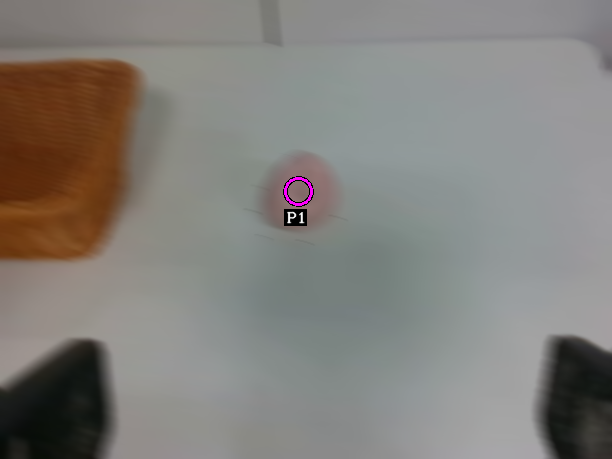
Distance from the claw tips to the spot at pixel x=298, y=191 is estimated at 365 millimeters.
